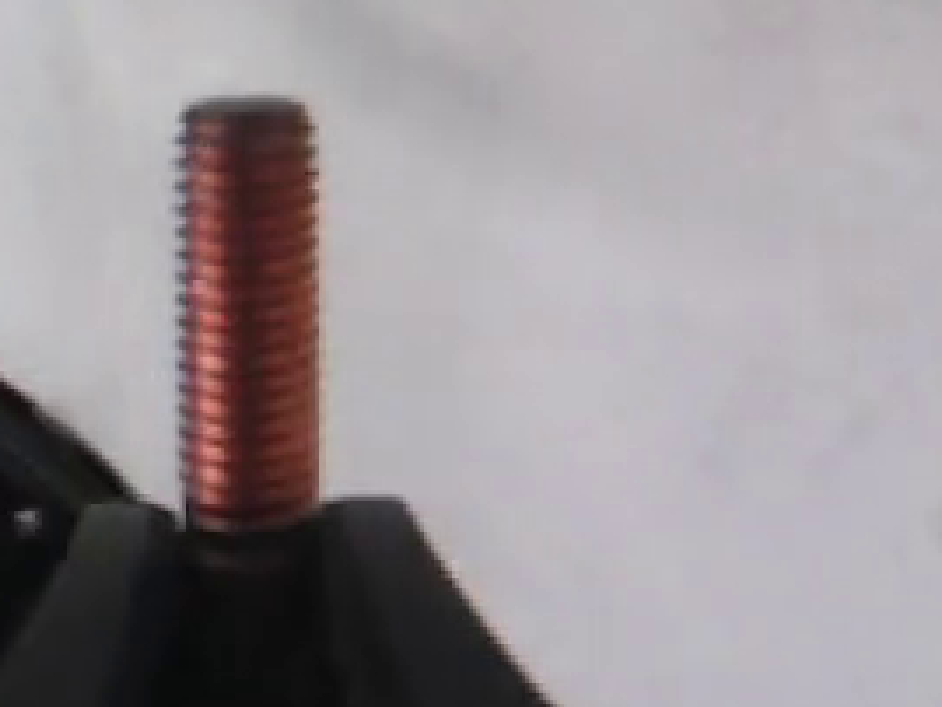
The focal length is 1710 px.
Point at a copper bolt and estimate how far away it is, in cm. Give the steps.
Location: (243, 302)
Edges: (245, 99), (252, 529)
Apparent span = √((252 - 245)² + (529 - 99)²) = 430 px
Actual span ≈ 2.7 cm
Depth = focal length × actual span / apparent span = 1710 × 2.7 / 430 = 10.7 cm
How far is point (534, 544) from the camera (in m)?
0.300
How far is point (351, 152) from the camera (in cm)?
29.8
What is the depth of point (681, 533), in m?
0.268
